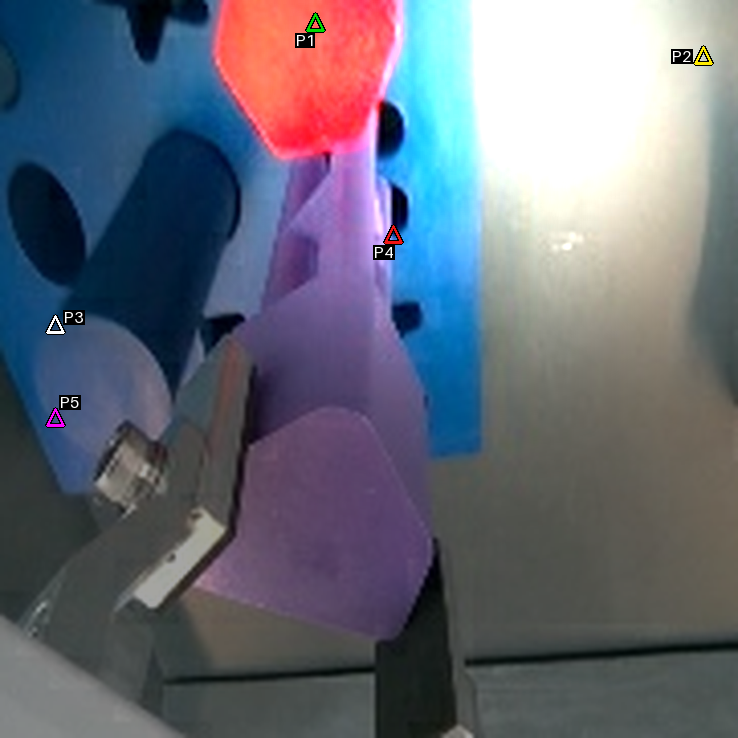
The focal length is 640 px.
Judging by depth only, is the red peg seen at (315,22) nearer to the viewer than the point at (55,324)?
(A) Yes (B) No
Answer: A
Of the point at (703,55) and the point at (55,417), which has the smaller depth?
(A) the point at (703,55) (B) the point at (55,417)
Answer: B
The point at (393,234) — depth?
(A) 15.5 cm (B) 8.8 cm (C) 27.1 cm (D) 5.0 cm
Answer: C
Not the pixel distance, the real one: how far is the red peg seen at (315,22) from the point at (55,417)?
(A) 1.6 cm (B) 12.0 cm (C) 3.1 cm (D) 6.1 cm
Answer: B
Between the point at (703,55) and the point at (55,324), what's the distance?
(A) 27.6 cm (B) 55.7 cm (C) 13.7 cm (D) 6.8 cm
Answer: A
